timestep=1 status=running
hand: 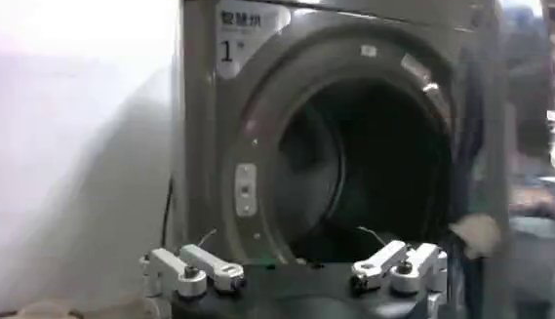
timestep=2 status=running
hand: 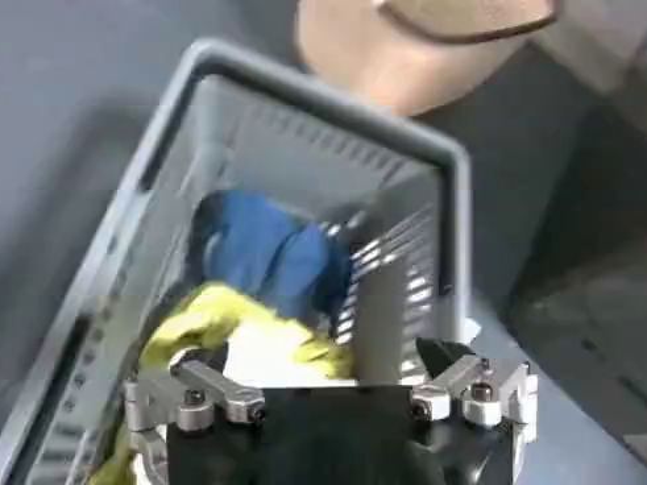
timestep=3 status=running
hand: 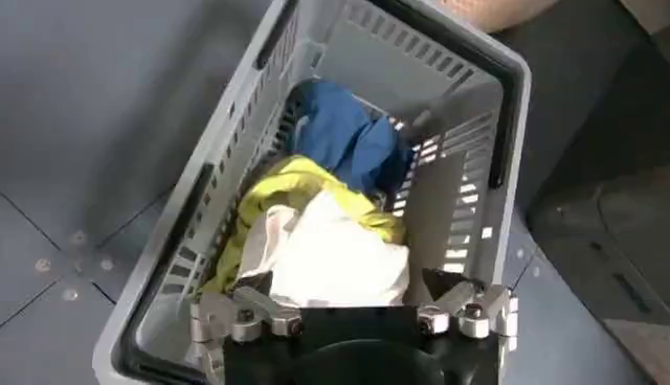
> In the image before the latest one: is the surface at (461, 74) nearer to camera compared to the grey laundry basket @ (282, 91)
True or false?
False.
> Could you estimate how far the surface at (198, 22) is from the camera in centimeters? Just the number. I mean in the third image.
56.6
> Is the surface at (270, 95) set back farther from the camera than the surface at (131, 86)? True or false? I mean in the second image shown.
False.
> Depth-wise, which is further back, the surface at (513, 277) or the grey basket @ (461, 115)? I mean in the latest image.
surface at (513, 277)
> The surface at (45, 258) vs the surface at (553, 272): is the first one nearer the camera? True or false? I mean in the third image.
True.
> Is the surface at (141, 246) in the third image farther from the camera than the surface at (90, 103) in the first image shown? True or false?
False.
